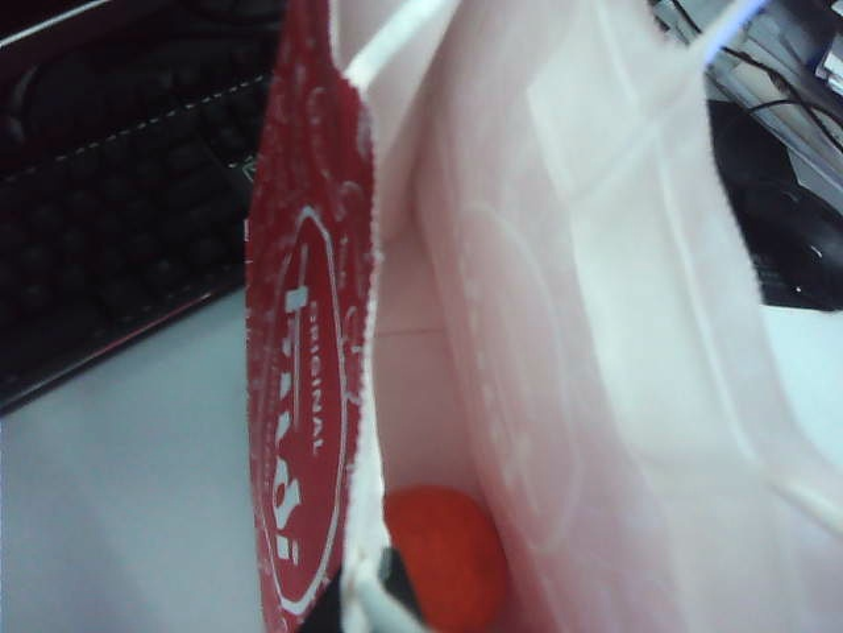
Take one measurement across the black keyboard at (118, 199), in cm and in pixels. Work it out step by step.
Real size ≈ 11.9 cm
Opposite edges: (86, 139), (179, 313)
Apparent size = √((179 − 86)² + (313 − 139)²) = 197 px
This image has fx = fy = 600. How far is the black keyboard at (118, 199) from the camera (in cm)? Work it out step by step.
Distance from the camera = focal length × real size ÷ apparent size = 600 × 11.9 ÷ 197 = 36.2 cm
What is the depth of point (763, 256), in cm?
47.4
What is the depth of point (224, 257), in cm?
34.6
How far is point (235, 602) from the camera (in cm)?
30.0
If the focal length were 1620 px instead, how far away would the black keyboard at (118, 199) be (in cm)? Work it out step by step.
Distance from the camera = focal length × real size ÷ apparent size = 1620 × 11.9 ÷ 197 = 97.9 cm
